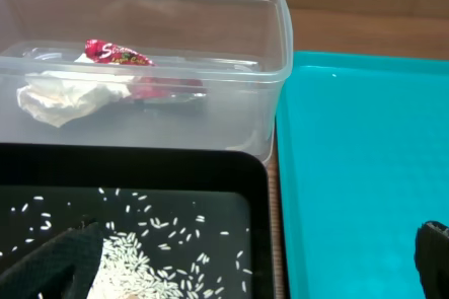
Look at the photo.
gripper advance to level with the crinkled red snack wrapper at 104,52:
25.7 centimeters.
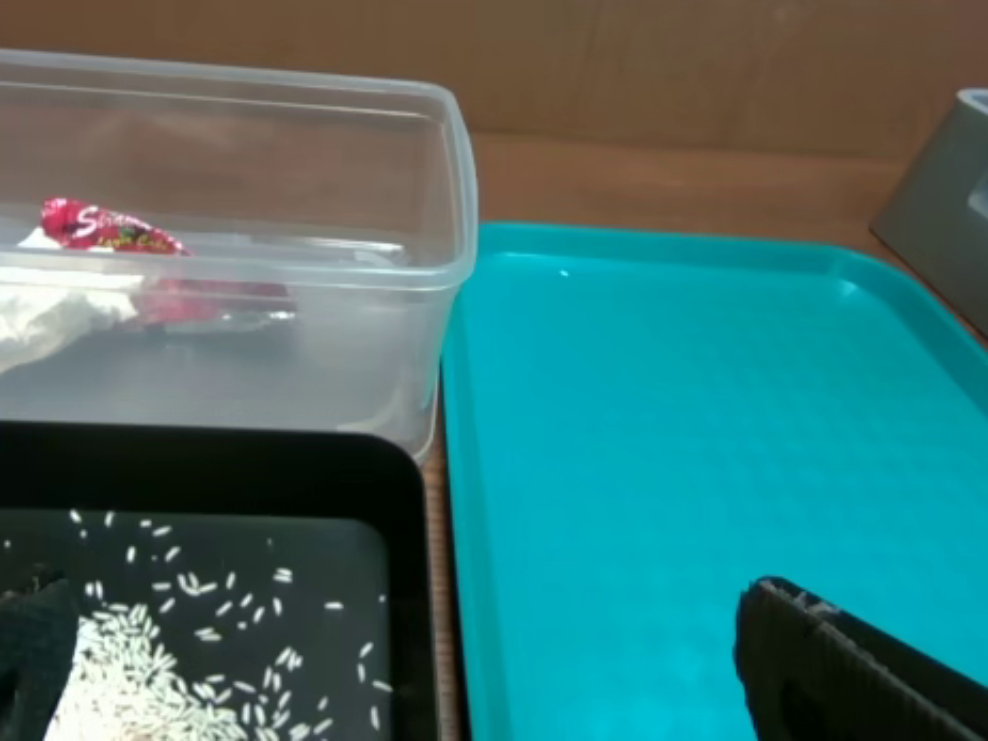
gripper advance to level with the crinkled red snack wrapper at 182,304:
15.9 centimeters.
